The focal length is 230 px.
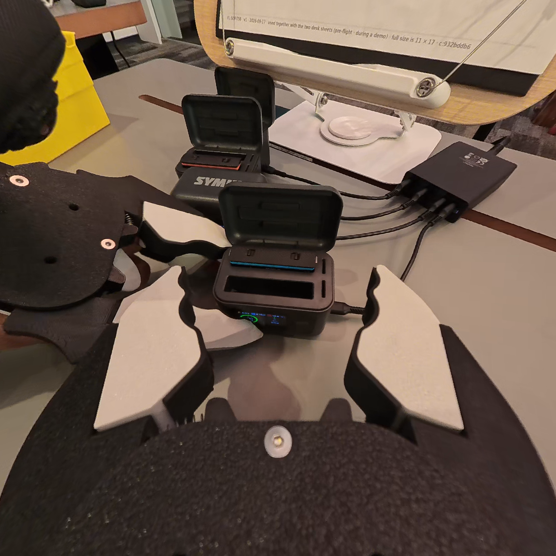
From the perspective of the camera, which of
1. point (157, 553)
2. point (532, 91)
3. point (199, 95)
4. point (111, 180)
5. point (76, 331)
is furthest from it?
point (199, 95)

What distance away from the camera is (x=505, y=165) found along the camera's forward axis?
0.819 ft

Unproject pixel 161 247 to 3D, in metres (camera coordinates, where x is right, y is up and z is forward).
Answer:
(-0.072, 0.019, 0.144)

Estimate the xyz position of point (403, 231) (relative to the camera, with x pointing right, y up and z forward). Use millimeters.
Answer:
(127, 47, 236)

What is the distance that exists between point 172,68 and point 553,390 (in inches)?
30.41

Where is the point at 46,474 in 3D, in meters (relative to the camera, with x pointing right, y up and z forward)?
(-0.047, -0.040, 0.048)

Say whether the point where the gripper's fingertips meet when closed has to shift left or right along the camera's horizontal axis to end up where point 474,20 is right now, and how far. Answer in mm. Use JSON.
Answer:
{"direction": "right", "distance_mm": 130}

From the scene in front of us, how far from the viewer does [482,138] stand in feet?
3.571

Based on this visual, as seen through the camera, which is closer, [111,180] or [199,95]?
[111,180]

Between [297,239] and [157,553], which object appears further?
[297,239]

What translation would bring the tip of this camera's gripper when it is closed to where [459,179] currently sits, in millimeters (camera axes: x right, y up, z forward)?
(185, 92, 94)

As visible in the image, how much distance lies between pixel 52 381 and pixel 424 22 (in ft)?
1.205

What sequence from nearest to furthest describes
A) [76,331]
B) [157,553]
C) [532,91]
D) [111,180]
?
[157,553] < [76,331] < [111,180] < [532,91]

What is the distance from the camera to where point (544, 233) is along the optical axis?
9.08 inches

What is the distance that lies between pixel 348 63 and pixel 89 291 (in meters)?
0.254

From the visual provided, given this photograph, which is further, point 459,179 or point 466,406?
point 459,179

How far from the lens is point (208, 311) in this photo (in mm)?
142

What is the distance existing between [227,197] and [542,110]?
2648 millimetres

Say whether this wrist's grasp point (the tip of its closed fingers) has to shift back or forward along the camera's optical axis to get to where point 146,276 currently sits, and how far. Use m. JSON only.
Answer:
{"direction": "forward", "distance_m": 0.028}

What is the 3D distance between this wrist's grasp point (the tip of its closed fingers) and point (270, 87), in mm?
206

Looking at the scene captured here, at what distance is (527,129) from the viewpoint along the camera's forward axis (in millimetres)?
1672

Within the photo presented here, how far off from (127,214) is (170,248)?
3.0 cm

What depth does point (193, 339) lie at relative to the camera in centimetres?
7.8

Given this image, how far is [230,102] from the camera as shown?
0.703 feet

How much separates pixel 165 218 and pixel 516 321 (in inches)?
10.57

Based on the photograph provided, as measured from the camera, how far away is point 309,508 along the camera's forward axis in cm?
4.1

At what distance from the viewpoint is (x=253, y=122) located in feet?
0.737
